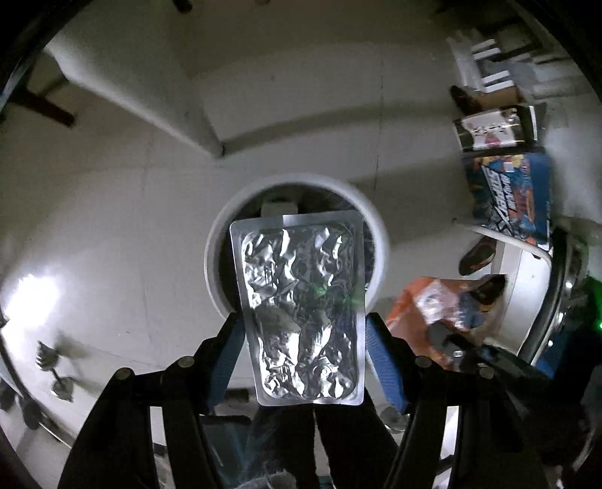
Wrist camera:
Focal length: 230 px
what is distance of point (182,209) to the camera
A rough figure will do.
The range from the camera to point (182,209) is 20in.
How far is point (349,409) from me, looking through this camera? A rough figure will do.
In camera coordinates, point (349,409) has a depth of 17in.
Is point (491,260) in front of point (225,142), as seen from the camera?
no
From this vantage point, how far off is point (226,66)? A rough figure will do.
Point (226,66) has a depth from the camera of 17in.
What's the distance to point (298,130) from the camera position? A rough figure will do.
Point (298,130) lies at roughly 20in from the camera.
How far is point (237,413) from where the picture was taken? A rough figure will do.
The range from the camera to point (237,413) is 25in.
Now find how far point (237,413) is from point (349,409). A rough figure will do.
The distance of point (349,409) from point (237,413) is about 17in.
